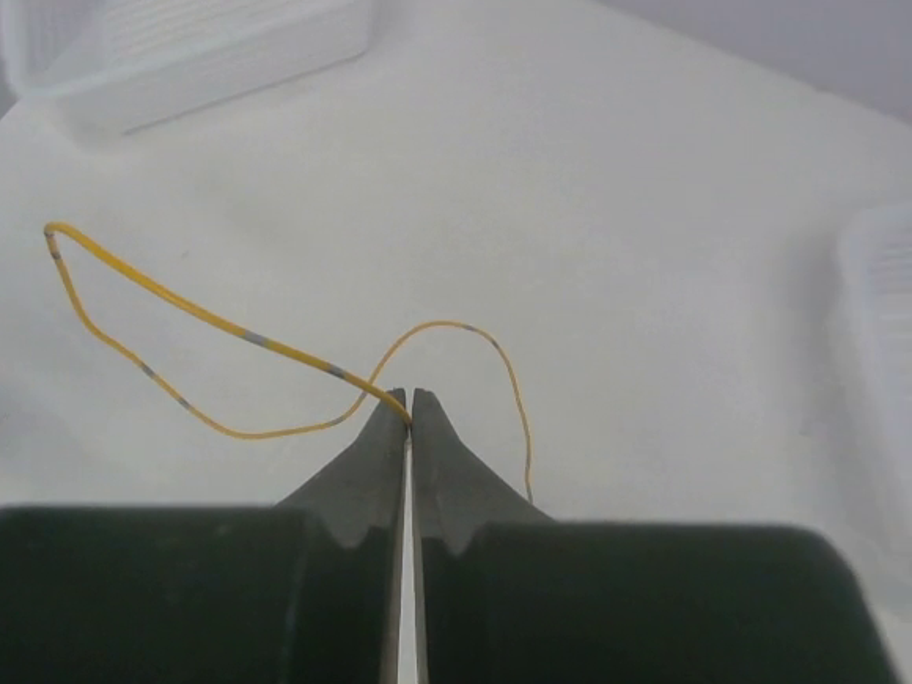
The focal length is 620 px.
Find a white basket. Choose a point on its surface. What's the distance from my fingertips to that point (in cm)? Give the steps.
Where the fingertips would meet: at (405, 415), depth ~ 14.9 cm
White basket: at (134, 43), depth ~ 67.5 cm
Ahead = object depth - fingertip depth = 67.5 - 14.9 = 52.6 cm
Right of the fingertips ~ -30.5 cm
Down from the fingertips ~ -35.1 cm
Distance = sqrt(ahead**2 + right**2 + down**2) = sqrt(52.6**2 + (-30.5)**2 + (-35.1)**2) = 70.2 cm
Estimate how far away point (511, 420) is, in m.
0.486
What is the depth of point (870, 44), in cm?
49.0
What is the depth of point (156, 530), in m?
0.034
